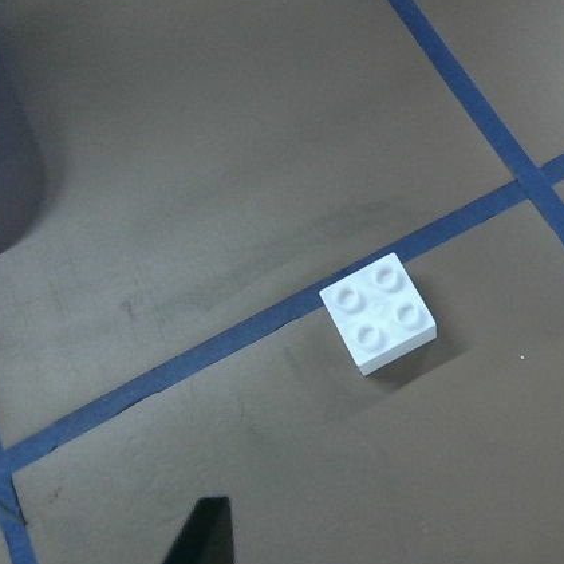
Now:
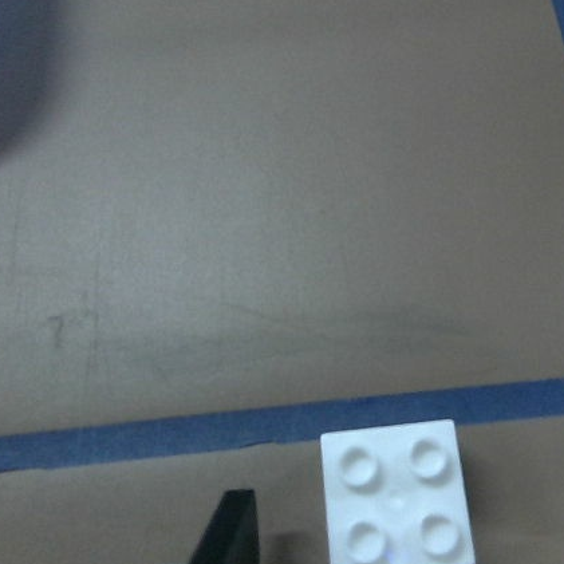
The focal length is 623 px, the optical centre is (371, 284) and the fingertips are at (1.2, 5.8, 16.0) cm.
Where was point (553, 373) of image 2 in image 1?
[452, 208]
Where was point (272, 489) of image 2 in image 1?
[304, 345]
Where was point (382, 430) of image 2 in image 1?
[354, 274]
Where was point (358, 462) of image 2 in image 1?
[347, 297]
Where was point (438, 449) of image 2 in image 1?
[391, 270]
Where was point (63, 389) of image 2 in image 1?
[148, 342]
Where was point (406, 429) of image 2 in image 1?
[368, 267]
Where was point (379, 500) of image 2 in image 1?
[367, 312]
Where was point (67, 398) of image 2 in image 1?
[154, 346]
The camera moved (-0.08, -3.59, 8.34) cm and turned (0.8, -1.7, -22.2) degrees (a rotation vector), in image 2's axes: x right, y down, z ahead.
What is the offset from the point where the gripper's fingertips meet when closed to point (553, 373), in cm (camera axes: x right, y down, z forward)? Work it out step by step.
Same point in image 1: (452, 208)
Lens distortion: small
With the camera's turn undone = (452, 208) rotated by (-0.8, 1.7, 22.2) degrees = (491, 256)
Disparity in y = 256 - 373 = -117 px
Pixels from centre = 256 - 284 = -28 px
Depth = (focal length * move down - pixels from centre * move ahead) / disparity = (623 * (-3.59) - (-28) * 8.34) / (-117) = (-2236.57 - (-233.52)) / (-117) = -2003.05 / (-117) = 17.1 cm
Right of the camera = (x - centre x) * depth / focal length = (553 - 371) * 17.1 / 623 = 5.0 cm
Down from the camera = (y - centre y) * depth / focal length = (373 - 284) * 17.1 / 623 = 2.4 cm
Offset = (right, down, depth) - fingertips = (5.0, 2.4, 17.1) - (1.2, 5.8, 16.0) = (3.8, -3.4, 1.1) cm
Would closing now pinch that exact spot? no
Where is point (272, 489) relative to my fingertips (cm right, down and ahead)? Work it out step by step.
Same point in image 1: (304, 345)
Lens distortion: small
With the camera's turn undone = (304, 345) rotated by (-0.8, 1.7, 22.2) degrees = (302, 327)
Disparity in y = 327 - 489 = -162 px
Pixels from centre = 327 - 284 = 43 px
Depth = (focal length * move down - pixels from centre * move ahead) / disparity = (623 * (-3.59) - 43 * 8.34) / (-162) = (-2236.57 - 358.62) / (-162) = -2595.19 / (-162) = 16.0 cm
Right of the camera = (x - centre x) * depth / focal length = (272 - 371) * 16.0 / 623 = -2.5 cm
Down from the camera = (y - centre y) * depth / focal length = (489 - 284) * 16.0 / 623 = 5.3 cm
Offset = (right, down, depth) - fingertips = (-2.5, 5.3, 16.0) - (1.2, 5.8, 16.0) = (-3.7, -0.5, 0.0) cm
Would closing now pinch that exact spot? maybe
